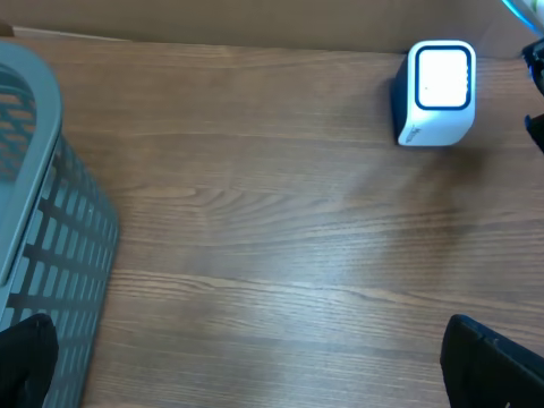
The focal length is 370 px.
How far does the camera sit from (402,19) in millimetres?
554

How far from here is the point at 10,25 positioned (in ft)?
2.075

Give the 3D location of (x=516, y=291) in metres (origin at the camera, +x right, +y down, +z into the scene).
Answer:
(0.315, 0.114, 0.498)

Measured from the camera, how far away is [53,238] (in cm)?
29.1

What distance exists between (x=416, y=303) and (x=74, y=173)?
0.431m

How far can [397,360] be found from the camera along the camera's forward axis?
466mm

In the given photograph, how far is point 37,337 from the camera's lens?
0.083 meters

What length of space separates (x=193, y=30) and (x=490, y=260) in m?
0.560

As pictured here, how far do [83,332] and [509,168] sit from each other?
1.979 ft

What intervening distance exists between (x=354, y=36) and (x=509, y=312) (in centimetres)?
44.8

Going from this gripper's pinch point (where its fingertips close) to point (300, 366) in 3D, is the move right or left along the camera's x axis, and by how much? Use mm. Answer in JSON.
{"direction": "right", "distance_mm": 44}

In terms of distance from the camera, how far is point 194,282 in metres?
0.486

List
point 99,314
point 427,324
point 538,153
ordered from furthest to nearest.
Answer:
point 538,153 → point 427,324 → point 99,314

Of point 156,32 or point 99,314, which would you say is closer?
point 99,314

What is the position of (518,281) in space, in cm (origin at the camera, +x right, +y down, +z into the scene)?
(32.1, 10.2, 50.3)

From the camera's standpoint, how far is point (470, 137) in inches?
22.33

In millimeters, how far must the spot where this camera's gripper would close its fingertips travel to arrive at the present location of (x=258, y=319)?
397

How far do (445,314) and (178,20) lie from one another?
58.2cm

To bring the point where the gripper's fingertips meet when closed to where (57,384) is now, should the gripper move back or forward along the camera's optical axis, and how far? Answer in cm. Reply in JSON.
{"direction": "forward", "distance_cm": 24.2}

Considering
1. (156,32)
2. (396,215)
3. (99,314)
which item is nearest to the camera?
(99,314)

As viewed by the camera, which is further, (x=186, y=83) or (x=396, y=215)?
(x=186, y=83)

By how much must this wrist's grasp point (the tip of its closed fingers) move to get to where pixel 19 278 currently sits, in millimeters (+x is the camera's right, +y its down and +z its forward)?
(-171, 19, 153)

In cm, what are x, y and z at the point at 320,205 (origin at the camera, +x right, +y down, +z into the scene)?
(6.7, 0.2, 52.6)

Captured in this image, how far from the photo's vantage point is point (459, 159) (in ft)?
1.824

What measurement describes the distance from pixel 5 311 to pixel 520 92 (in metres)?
0.710

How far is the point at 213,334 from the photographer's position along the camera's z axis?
46.6cm
